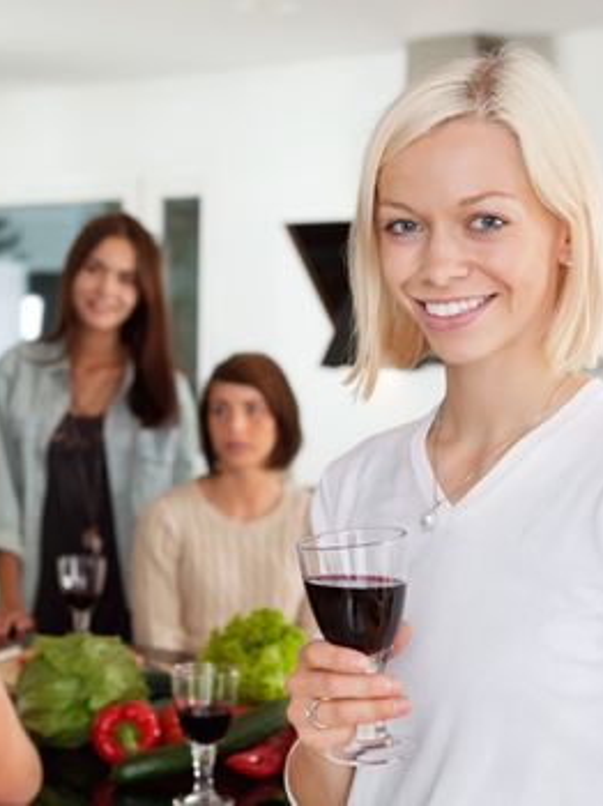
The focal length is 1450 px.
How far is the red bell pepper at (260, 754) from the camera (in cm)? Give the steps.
Edge pixels: (227, 768), (294, 735)
Real size ≈ 11.1 cm
Apparent size = √((294 - 227)² + (768 - 735)²) = 75 px
Depth = focal length · real size / apparent size = 1450 · 11.1 / 75 = 214.6 cm
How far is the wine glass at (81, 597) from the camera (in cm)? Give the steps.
Edge pixels: (82, 553), (78, 632)
Real size ≈ 15.2 cm
Apparent size = √((82 - 78)² + (632 - 553)²) = 79 px
Depth = focal length · real size / apparent size = 1450 · 15.2 / 79 = 279.0 cm
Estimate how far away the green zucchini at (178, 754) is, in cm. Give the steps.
Edge pixels: (116, 782), (285, 712)
Real size ≈ 26.7 cm
Apparent size = √((285 - 116)² + (782 - 712)²) = 183 px
Depth = focal length · real size / apparent size = 1450 · 26.7 / 183 = 211.6 cm
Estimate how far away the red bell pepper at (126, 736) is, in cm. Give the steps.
Edge pixels: (90, 732), (162, 732)
Real size ≈ 10.9 cm
Apparent size = 162 - 90 = 72 px
Depth = focal length · real size / apparent size = 1450 · 10.9 / 72 = 219.5 cm
